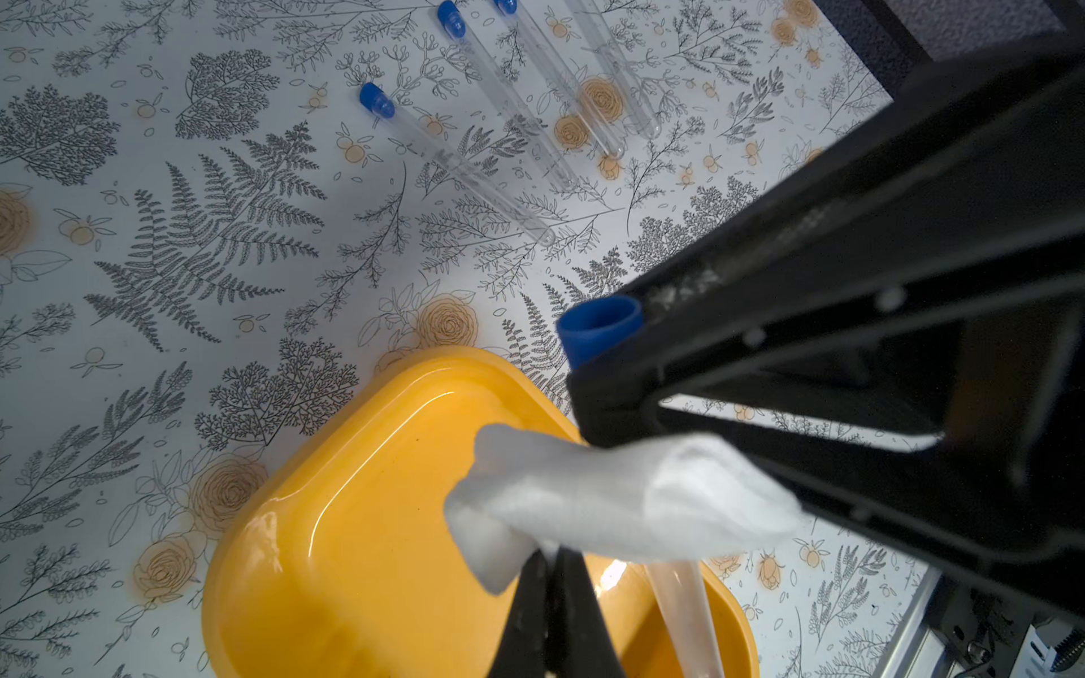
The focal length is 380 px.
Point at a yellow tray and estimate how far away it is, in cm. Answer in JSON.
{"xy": [344, 589], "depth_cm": 21.3}
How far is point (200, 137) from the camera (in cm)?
24.3
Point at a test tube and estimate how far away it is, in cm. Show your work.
Position in the image: (420, 142)
Opposite edges: (360, 91), (549, 244)
Apparent size = sqrt((549 - 360)^2 + (244 - 91)^2) = 243 px
Real size: about 16.1 cm
Distance = focal length * real size / apparent size = 380 * 16.1 / 243 = 25.2 cm
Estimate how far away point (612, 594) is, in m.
0.244
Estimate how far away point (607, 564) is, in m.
0.246
